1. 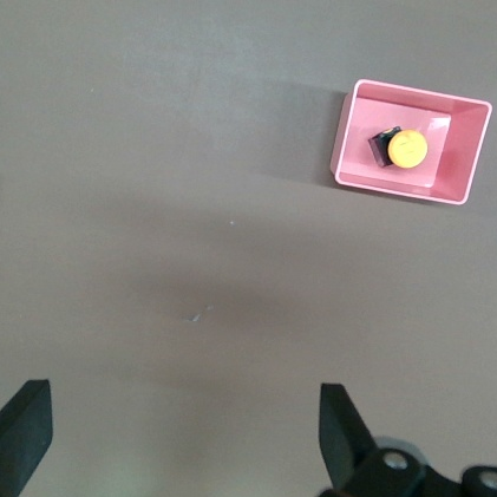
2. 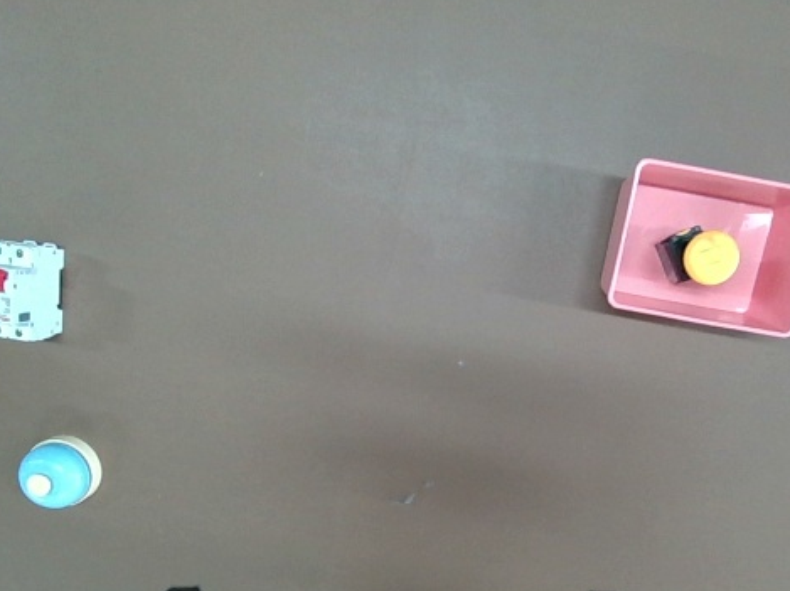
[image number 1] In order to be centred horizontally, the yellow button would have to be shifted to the left.
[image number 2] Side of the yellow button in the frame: right.
